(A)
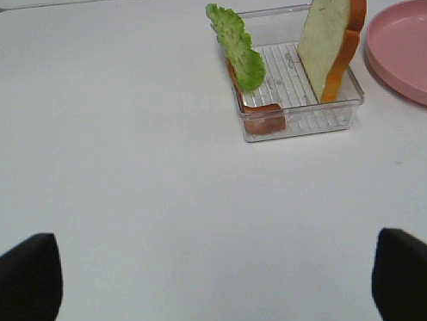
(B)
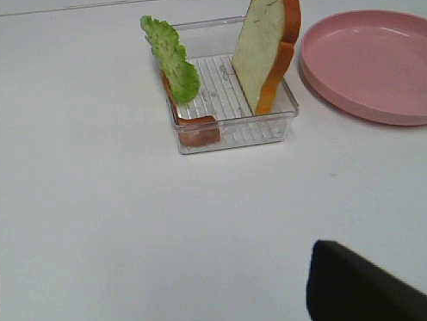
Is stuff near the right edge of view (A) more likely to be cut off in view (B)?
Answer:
no
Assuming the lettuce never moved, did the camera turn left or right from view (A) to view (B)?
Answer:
right
